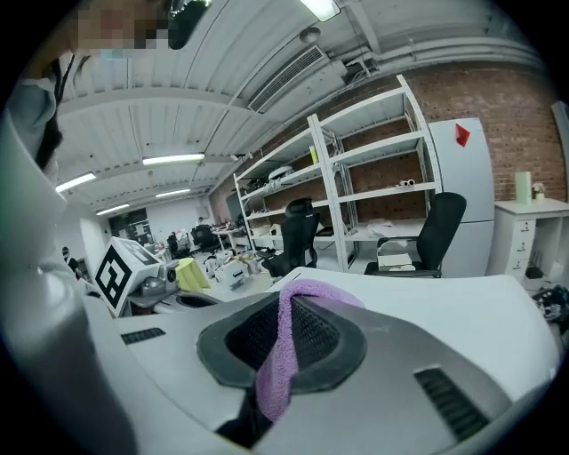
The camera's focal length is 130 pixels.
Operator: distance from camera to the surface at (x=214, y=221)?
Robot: 625 centimeters
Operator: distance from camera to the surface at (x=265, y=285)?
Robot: 189 centimeters
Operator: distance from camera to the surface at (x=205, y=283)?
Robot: 150 centimeters
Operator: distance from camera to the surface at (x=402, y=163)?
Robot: 124 centimeters
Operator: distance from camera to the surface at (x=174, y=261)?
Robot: 133 centimeters
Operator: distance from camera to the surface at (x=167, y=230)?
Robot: 473 centimeters
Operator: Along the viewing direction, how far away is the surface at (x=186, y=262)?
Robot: 137 centimeters
